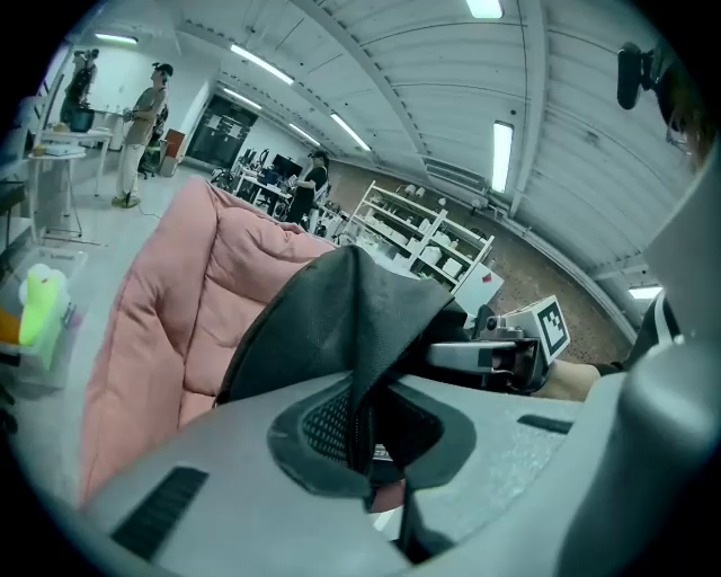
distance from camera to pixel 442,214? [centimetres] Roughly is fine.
It's 300 centimetres away.

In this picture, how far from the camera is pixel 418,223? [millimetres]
It's 3376 millimetres away.

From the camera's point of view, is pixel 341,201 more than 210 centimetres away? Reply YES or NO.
YES.

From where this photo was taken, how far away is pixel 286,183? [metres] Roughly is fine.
2.16 metres or so.

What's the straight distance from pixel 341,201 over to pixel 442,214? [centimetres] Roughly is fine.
Estimated: 285 centimetres.

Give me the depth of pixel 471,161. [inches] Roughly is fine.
Around 90 inches.

